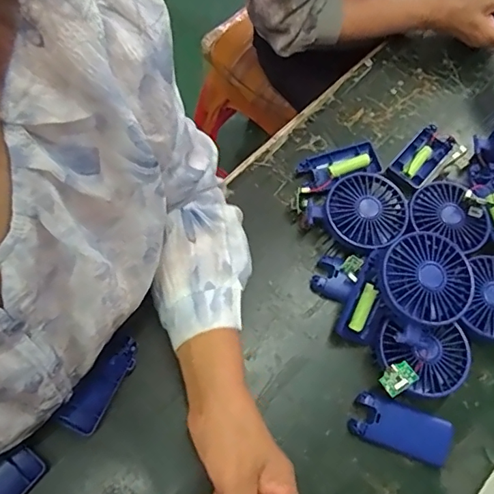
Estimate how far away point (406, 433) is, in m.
0.46
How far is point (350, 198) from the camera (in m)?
0.53
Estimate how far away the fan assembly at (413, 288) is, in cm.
48.3
